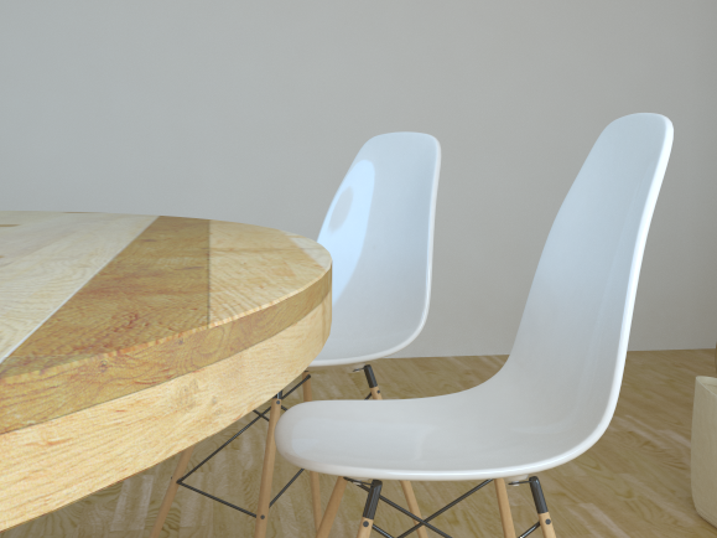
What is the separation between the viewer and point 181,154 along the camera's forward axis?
4.62 metres

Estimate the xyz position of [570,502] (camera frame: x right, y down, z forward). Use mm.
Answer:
(525, 578, 2714)

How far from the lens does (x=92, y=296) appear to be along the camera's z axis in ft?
2.65

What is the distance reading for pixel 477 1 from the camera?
15.5 ft

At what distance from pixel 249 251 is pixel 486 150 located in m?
3.64

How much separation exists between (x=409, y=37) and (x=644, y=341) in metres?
1.75

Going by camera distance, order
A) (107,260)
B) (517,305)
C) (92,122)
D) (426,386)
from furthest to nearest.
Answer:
(517,305) > (92,122) > (426,386) > (107,260)

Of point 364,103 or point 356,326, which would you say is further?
point 364,103

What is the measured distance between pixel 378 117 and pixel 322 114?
0.24 meters

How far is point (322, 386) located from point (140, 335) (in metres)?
3.61

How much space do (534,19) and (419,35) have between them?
1.73 ft

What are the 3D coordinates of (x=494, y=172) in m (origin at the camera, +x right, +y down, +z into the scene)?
(0.60, -0.42, 4.80)

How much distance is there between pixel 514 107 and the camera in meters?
4.79

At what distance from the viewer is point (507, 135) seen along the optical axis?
4795mm

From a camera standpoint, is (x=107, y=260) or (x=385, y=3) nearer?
(x=107, y=260)

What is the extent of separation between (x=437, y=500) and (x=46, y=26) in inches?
108

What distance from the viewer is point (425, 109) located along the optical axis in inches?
186

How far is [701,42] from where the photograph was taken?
4875 mm

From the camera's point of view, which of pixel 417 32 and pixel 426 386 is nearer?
pixel 426 386

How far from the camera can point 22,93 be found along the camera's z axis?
14.8 feet

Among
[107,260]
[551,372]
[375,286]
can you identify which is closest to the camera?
[107,260]

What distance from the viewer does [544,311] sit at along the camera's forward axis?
163cm

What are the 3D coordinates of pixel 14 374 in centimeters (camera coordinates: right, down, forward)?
(-15, 5, 51)
